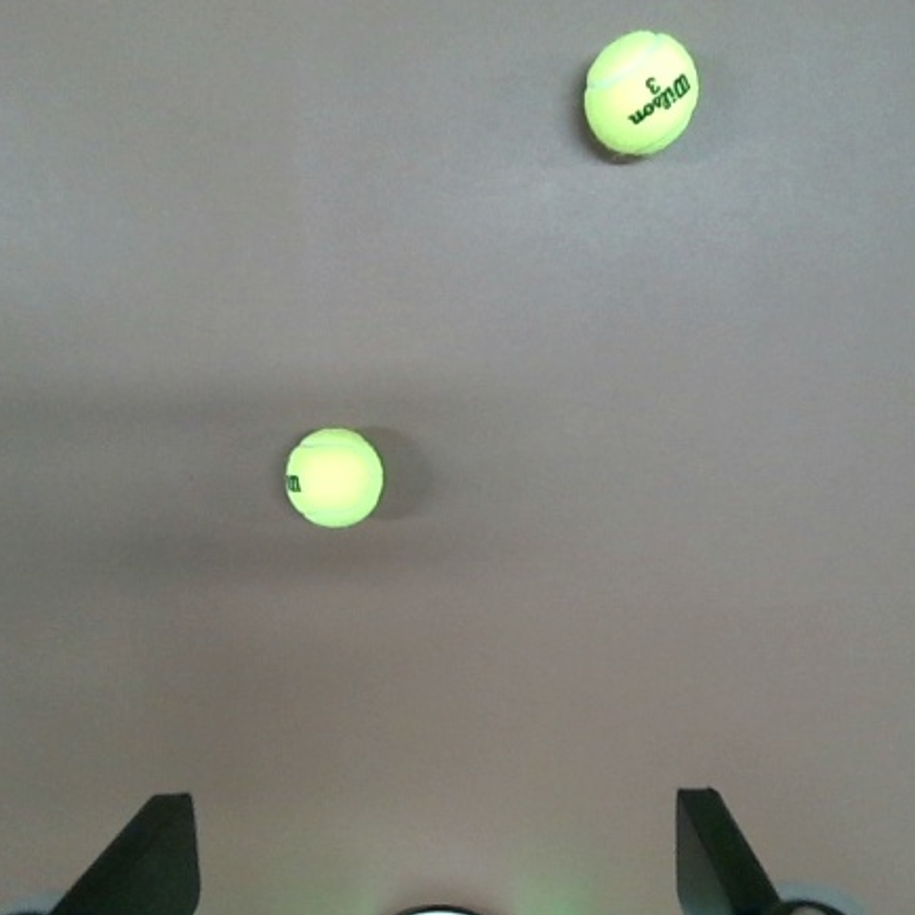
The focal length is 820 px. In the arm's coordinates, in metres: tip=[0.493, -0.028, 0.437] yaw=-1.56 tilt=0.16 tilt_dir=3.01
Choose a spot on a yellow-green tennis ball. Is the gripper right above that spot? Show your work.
Yellow-green tennis ball: at (642, 85)
Where the gripper would land: (482, 426)
Offset right in the picture ≈ 0.098 m
Offset up in the picture ≈ 0.211 m
Picture right, in the arm's axes = (cos(yaw), sin(yaw)) = (cos(-1.56), sin(-1.56)) = (0.011, -1.000)
Picture up, in the arm's axes = (-sin(yaw), cos(yaw)) = (1.000, 0.011)
Move = offset right * picture right + offset up * picture up = 0.098 * (0.011, -1.000) + 0.211 * (1.000, 0.011) = (0.212, -0.096) m
Target = tip + move = (0.493, -0.028) + (0.212, -0.096) = (0.705, -0.124) m
Distance to move = sqrt(0.212^2 + (-0.096)^2) = 0.233 m
Lined up (within 0.02 m)? 0.233 >= 0.02, so no
